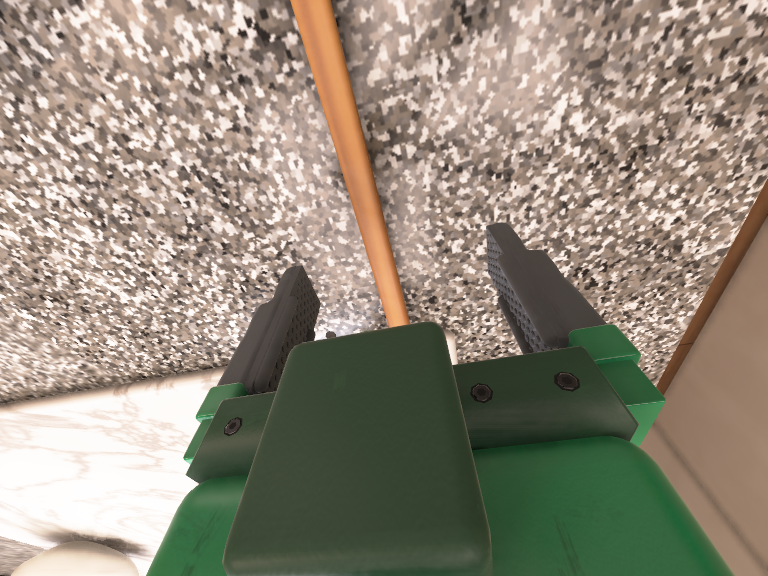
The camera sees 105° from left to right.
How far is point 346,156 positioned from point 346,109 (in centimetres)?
2.6

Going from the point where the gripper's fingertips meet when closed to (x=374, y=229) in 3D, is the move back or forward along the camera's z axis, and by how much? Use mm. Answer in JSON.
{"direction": "forward", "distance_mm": 58}

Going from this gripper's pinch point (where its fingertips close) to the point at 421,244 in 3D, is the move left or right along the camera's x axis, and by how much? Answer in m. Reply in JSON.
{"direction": "right", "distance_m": 0.025}

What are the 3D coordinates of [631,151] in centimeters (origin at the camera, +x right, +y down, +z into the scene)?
(17.4, -9.6, 20.7)

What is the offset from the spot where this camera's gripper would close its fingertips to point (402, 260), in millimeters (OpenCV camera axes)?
(10, -13, 101)

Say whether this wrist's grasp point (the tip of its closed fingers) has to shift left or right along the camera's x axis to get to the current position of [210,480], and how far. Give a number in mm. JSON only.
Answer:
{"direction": "left", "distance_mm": 45}

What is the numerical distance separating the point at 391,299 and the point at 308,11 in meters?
0.187

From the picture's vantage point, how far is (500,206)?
0.230 metres

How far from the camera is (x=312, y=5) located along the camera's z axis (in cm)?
14.8

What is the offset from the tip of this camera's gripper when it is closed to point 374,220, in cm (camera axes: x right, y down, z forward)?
(-1.3, -3.8, 5.4)

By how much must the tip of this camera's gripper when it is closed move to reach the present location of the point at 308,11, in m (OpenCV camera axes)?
(-0.045, -0.129, -0.008)

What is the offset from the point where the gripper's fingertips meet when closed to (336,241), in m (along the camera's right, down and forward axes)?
(-0.046, -0.028, 0.090)

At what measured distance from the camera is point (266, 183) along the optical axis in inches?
8.59

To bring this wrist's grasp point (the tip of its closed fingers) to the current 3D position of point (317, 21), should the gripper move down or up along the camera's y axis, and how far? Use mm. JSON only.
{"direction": "up", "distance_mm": 126}

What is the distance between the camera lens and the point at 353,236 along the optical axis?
24.5 cm

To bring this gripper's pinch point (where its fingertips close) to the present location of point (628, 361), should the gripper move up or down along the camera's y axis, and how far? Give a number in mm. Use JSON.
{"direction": "down", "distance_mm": 29}

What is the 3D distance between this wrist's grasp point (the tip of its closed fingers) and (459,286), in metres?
0.136

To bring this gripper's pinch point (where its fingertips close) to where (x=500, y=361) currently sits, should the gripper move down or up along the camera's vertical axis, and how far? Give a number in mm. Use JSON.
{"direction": "down", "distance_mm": 28}

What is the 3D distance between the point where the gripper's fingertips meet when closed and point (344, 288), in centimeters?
12.8
